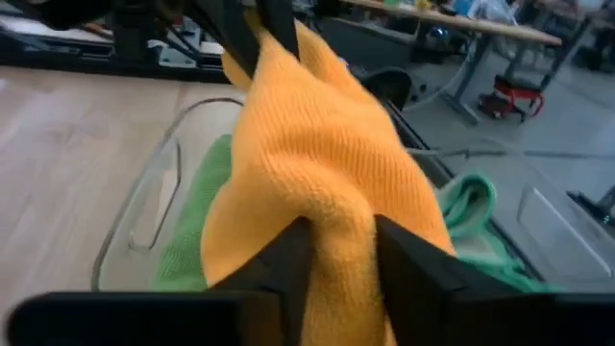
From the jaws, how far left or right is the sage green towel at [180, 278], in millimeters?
That's 73 millimeters to the left.
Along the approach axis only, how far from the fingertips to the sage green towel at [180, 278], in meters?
It's 0.027 meters.
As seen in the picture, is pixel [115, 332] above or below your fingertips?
In the picture, pixel [115, 332] is below the fingertips.
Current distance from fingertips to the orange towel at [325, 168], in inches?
My estimate: 0.9 inches.
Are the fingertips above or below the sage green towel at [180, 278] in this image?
The fingertips appear above the sage green towel at [180, 278] in the image.
